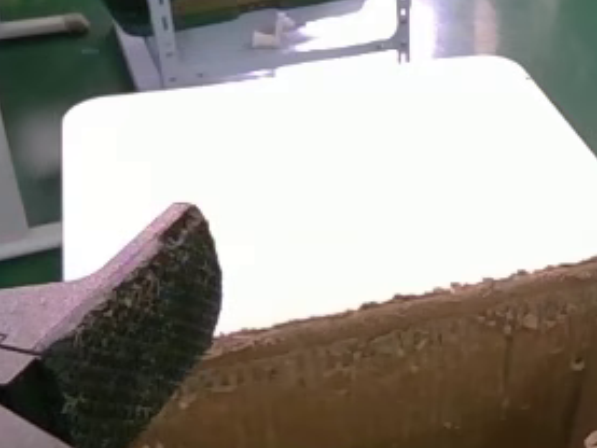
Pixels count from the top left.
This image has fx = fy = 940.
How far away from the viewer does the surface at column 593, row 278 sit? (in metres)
0.494 m
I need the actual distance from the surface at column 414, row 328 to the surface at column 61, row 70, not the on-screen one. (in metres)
2.135 m
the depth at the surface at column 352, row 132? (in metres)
1.122 m
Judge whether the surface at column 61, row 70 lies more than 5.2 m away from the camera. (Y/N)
N
